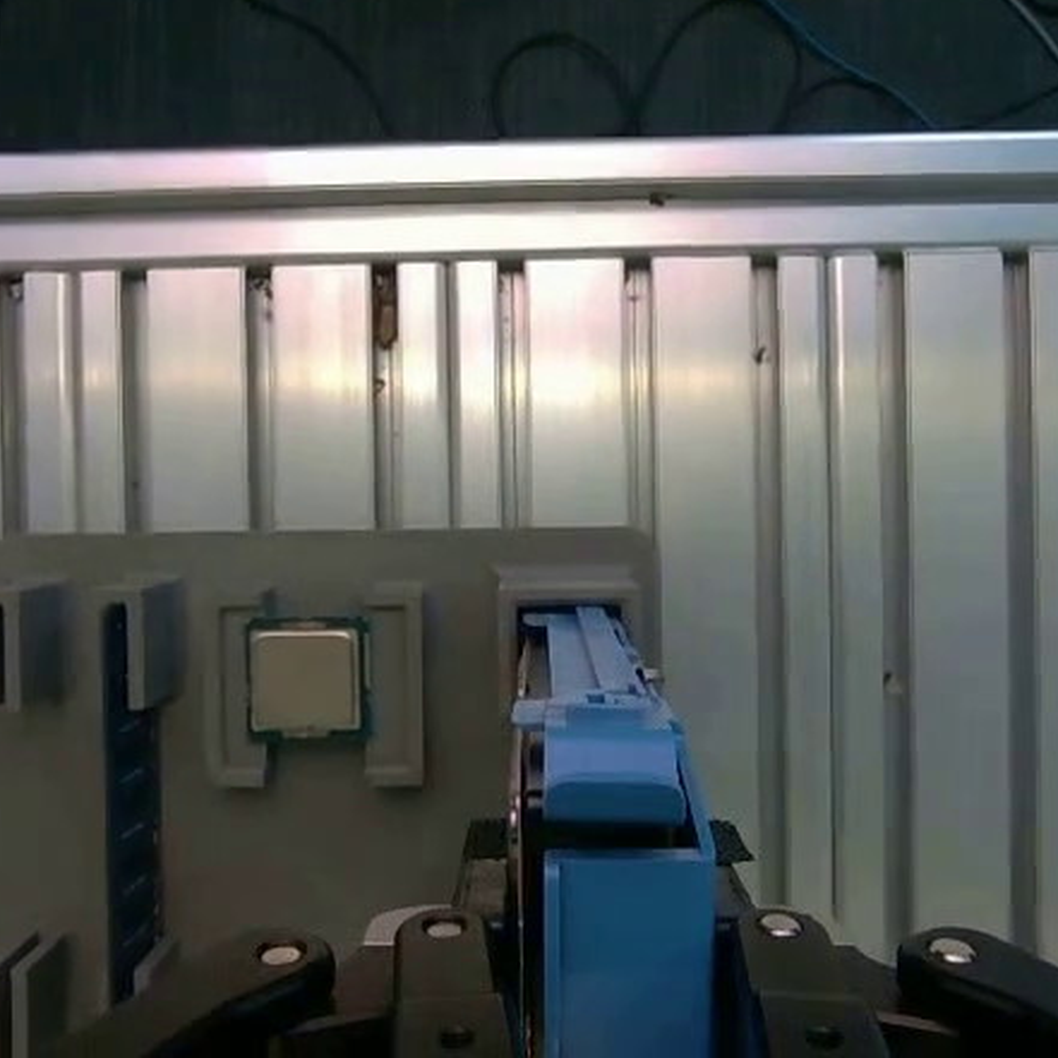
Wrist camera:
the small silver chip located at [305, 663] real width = 3.3 centimeters
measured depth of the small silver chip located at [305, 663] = 27.9 centimeters
